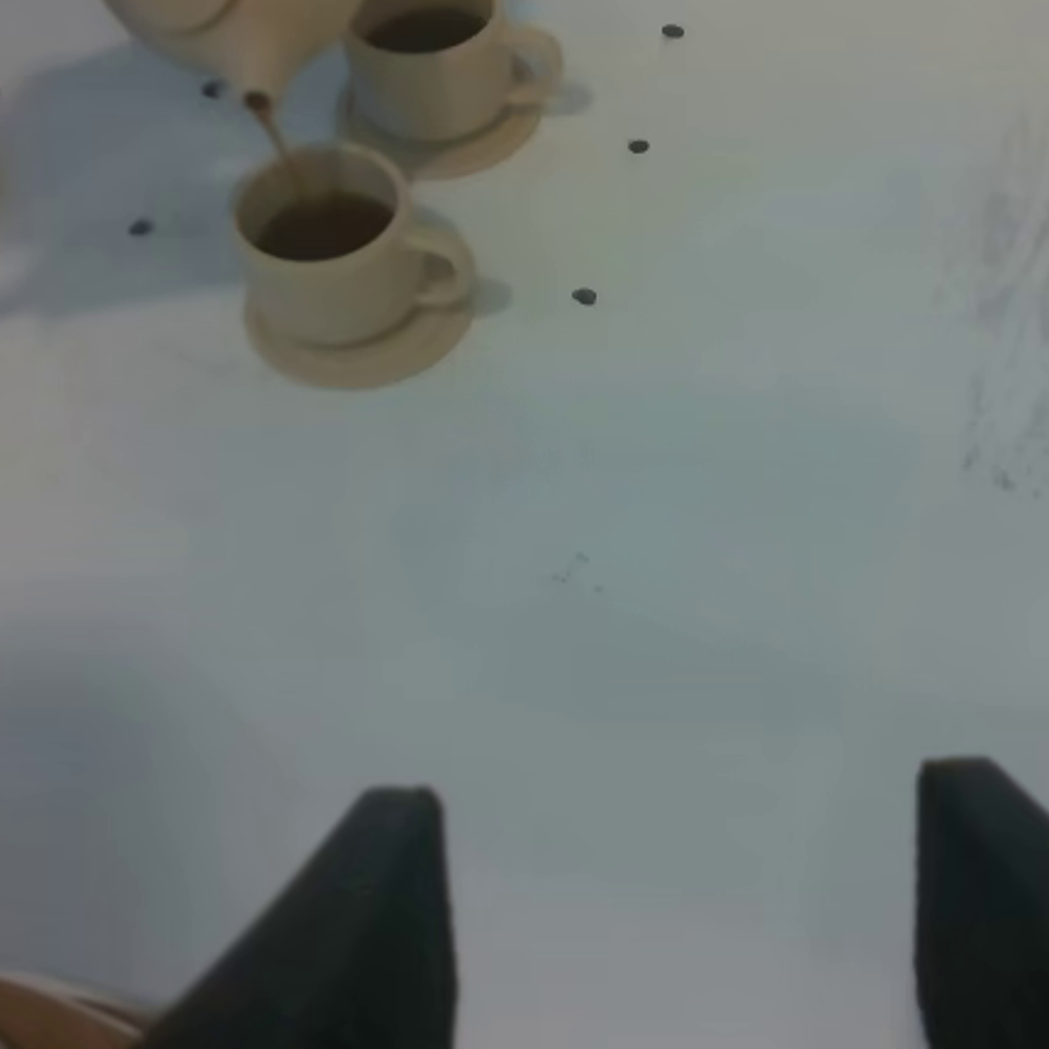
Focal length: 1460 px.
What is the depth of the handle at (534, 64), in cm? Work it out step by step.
Real span ≈ 2.8 cm
Edge pixels: (533, 27), (536, 104)
Apparent span = √((536 - 533)² + (104 - 27)²) = 77 px
Depth = focal length · real span / apparent span = 1460 · 2.8 / 77 = 53.1 cm
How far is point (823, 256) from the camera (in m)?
0.486
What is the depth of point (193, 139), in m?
0.536
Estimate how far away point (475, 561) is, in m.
0.422
